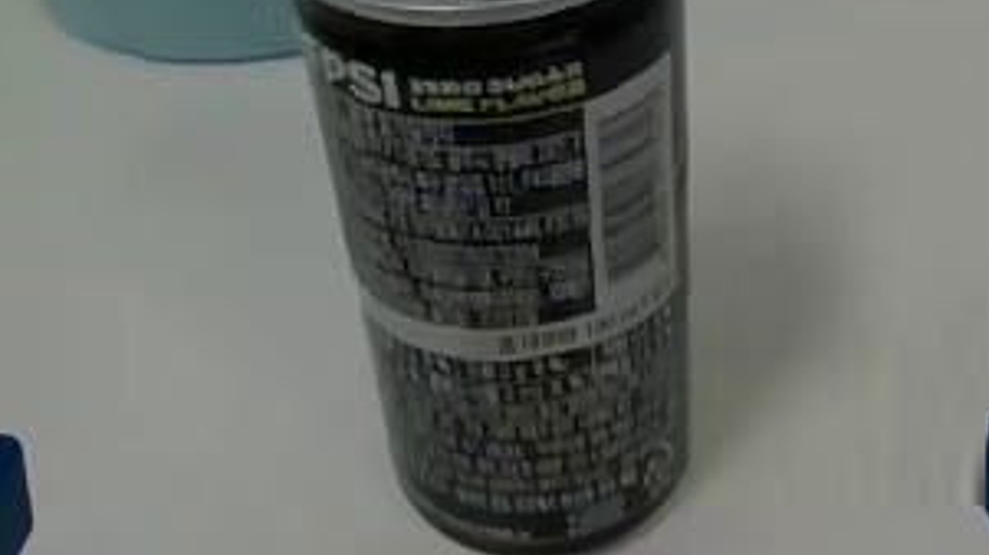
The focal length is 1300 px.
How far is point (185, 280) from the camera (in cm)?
27.2
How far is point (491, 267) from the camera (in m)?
0.168
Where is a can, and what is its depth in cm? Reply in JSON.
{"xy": [494, 201], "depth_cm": 16.1}
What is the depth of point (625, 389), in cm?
18.7
